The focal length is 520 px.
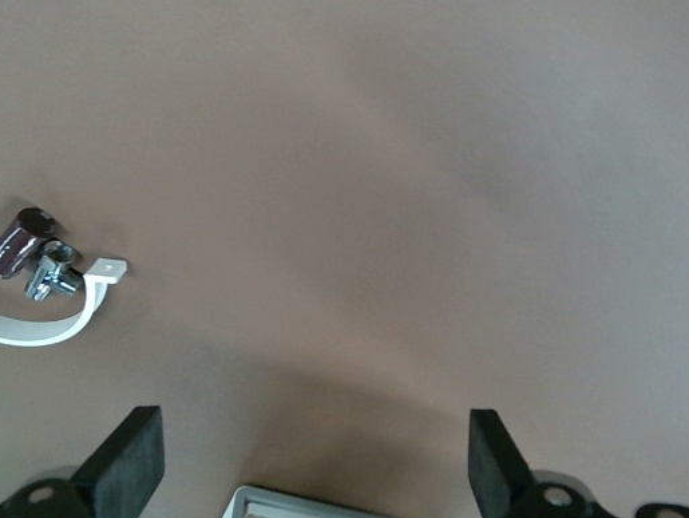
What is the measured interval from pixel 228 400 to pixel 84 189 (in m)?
0.257

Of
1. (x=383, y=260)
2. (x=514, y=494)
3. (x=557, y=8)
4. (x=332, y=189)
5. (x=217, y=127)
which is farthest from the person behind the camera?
(x=383, y=260)

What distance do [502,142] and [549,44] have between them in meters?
0.071

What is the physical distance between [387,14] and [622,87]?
0.170 meters

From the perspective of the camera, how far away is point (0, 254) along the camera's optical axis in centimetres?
40.6

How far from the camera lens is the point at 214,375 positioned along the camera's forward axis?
51.7 centimetres

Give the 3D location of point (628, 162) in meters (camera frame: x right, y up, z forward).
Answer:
(0.211, 0.072, 0.380)

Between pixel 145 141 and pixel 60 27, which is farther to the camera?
pixel 145 141

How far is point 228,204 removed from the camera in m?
0.405

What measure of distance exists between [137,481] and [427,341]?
0.376 meters

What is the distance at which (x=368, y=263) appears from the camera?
1.429 feet

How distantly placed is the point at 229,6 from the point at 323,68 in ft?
0.231

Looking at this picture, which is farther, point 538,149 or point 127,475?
point 538,149

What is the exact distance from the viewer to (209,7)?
12.69 inches

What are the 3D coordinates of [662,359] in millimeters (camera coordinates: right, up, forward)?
(307, -97, 497)

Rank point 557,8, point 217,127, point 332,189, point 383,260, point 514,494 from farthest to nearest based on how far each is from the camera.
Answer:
point 383,260, point 332,189, point 217,127, point 557,8, point 514,494

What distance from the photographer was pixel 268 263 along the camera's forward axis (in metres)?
0.437

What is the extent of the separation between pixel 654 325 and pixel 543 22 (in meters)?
0.303

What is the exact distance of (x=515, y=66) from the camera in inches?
13.41

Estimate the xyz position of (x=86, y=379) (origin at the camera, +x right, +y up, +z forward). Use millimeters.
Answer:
(-259, -121, 524)

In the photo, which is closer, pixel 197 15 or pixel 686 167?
pixel 197 15

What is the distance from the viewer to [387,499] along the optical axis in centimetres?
64.2

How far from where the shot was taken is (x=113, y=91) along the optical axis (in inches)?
13.97
